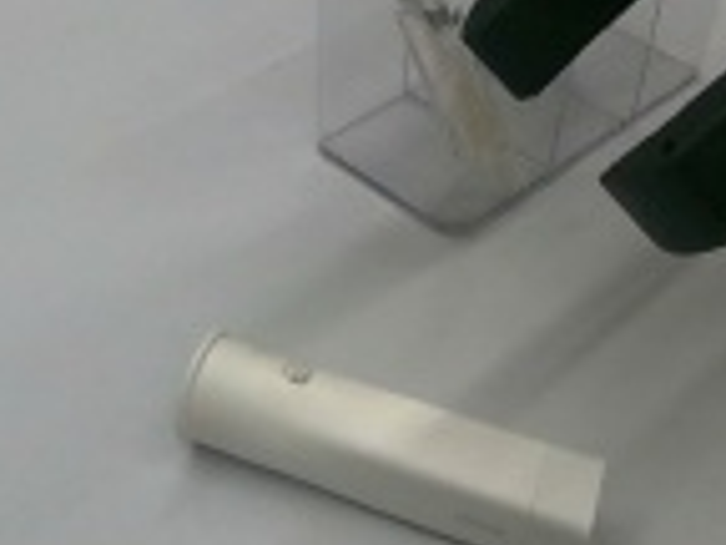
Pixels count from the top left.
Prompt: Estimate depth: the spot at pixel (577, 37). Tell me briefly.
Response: Close to 24.0 cm.

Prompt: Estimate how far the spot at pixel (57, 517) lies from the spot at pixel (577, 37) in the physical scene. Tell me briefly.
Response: My estimate is 15.5 cm.

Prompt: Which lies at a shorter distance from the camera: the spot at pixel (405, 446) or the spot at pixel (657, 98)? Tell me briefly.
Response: The spot at pixel (405, 446) is closer to the camera.

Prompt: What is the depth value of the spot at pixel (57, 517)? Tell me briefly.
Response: Roughly 24.3 cm.

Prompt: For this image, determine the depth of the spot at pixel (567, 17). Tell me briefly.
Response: It's 23.7 cm away.

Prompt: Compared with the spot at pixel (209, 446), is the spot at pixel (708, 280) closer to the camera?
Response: No.

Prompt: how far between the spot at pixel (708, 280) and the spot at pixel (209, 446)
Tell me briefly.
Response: Just about 14.4 cm.

